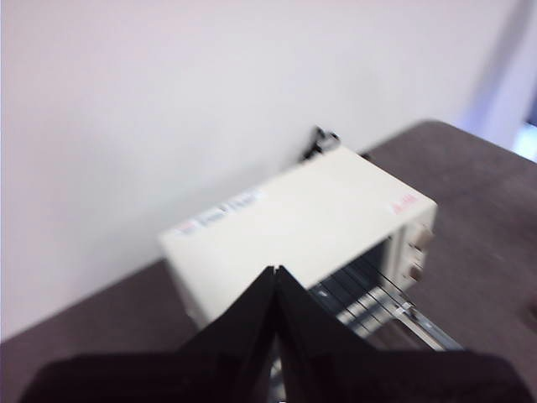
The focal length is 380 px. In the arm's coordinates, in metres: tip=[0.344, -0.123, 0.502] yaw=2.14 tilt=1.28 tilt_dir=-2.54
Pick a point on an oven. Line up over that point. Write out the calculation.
Oven: pixel (310, 222)
Where the gripper would land: below the picture
Error right in the picture: about 0.023 m
Error up in the picture: about 0.332 m
Picture right, in the arm's axes = (cos(yaw), sin(yaw)) = (cos(2.14), sin(2.14)) = (-0.539, 0.842)
Picture up, in the arm's axes = (-sin(yaw), cos(yaw)) = (-0.842, -0.539)
Move = error right * picture right + error up * picture up = 0.023 * (-0.539, 0.842) + 0.332 * (-0.842, -0.539) = (-0.292, -0.160) m
Goal = tip + move = (0.344, -0.123) + (-0.292, -0.160) = (0.052, -0.283) m
Distance to move = sqrt((-0.292)^2 + (-0.160)^2) = 0.333 m
Already lined up (within 0.02 m)? 0.333 >= 0.02, so no
